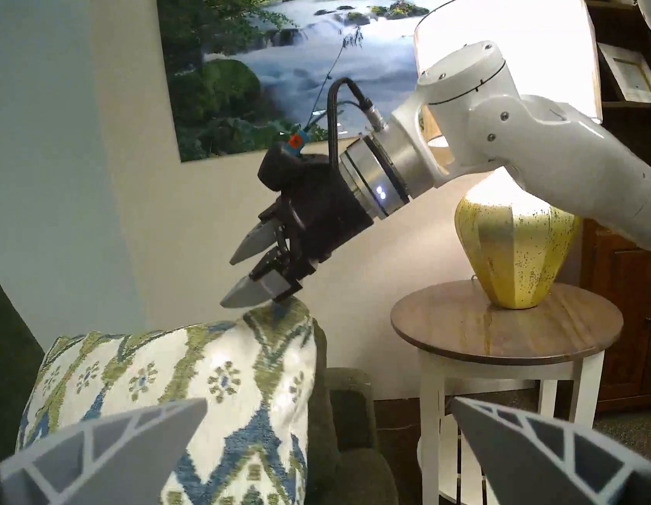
(1) Give me the difference in range between the round wooden side table at (507, 329) and point (10, 341), the first being farther. (Unit: meters) Just the number.
Solution: 0.260
(2) Give me the difference in range between point (236, 220) and the yellow lamp at (518, 238), the first being farther. (Unit: meters) Just the number.
Solution: 0.711
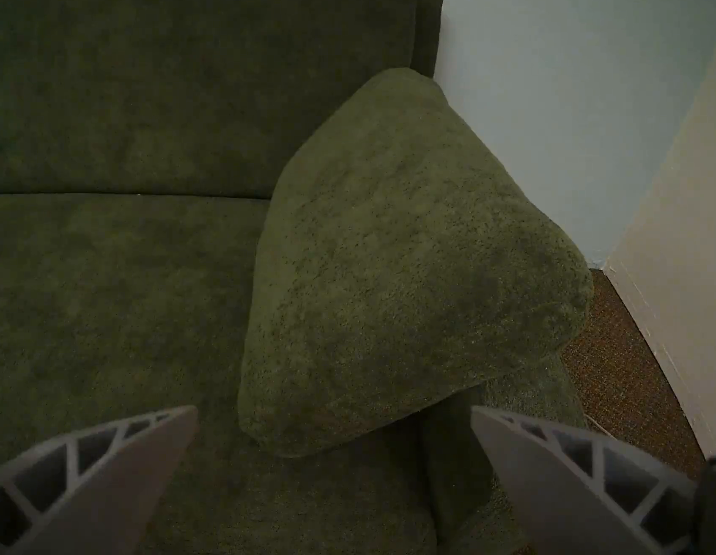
(3) Give me the difference in range between point (522, 115) and point (654, 473), the first being farther. (Unit: meters) Just the number.
Solution: 1.073
(4) Give me the difference in range between point (625, 210) and point (678, 366), the first being farther. (Unit: meters) Just the number.
Solution: 0.208
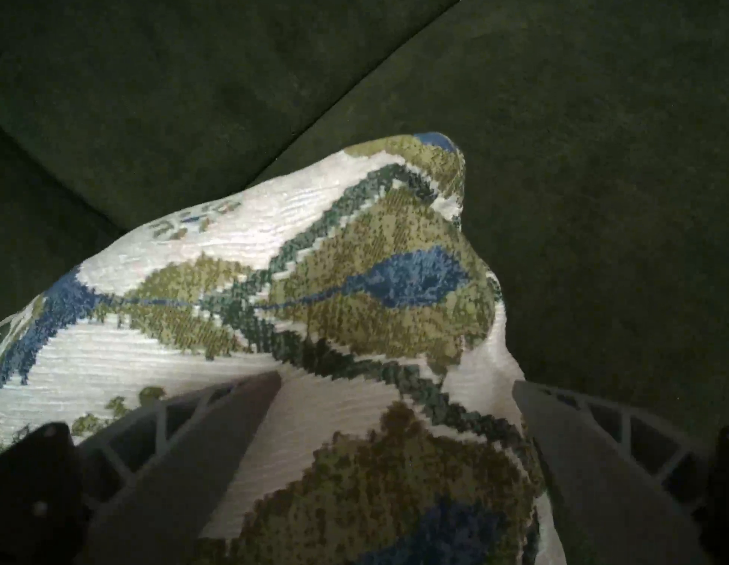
(5) Give me the difference in range between point (297, 132) and point (159, 488), the first being farther. (Unit: meters) Just the number.
Solution: 0.369
(6) Give me the difference in range between point (47, 170) and point (653, 67), the first being farther. (Unit: meters) Just the number.
Solution: 0.087
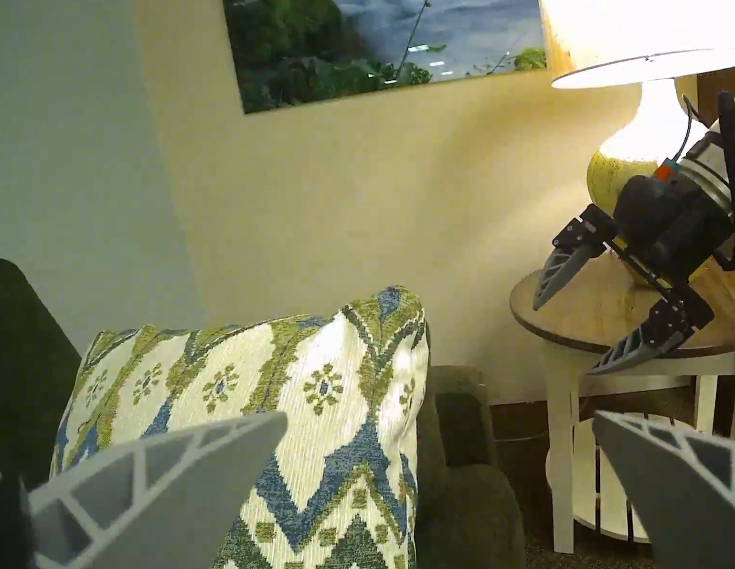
(7) Give me the difference in range between point (689, 62) and point (669, 333), the first being farther. (Unit: meters) Just the number.
Solution: 0.467
